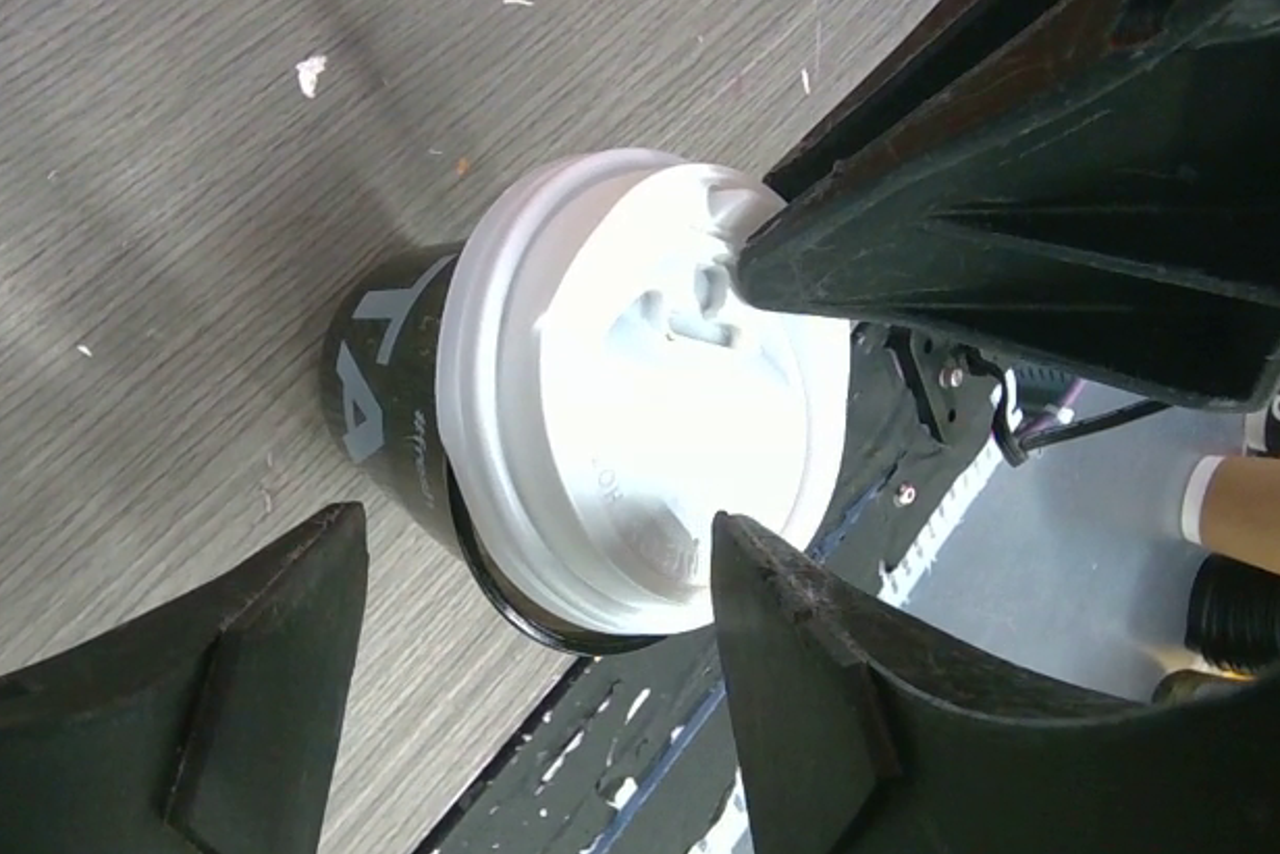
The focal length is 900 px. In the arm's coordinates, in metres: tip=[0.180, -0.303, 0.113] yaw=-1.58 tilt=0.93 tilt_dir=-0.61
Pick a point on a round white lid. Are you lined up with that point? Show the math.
Round white lid: at (638, 399)
Going straight down, the gripper lands at: (535, 524)
Gap right in the image ≈ 0.017 m
Gap up in the image ≈ 0.020 m
Image right, in the arm's axes = (cos(yaw), sin(yaw)) = (cos(-1.58), sin(-1.58)) = (-0.009, -1.000)
Image up, in the arm's axes = (-sin(yaw), cos(yaw)) = (1.000, -0.009)
Move = gap right × image right + gap up × image up = 0.017 × (-0.009, -1.000) + 0.020 × (1.000, -0.009) = (0.020, -0.017) m
New position = tip + move = (0.180, -0.303) + (0.020, -0.017) = (0.200, -0.320) m
Distance to move = √(0.020² + (-0.017)²) = 0.026 m
Lined up (within 0.02 m)? 0.026 ≥ 0.02, so no
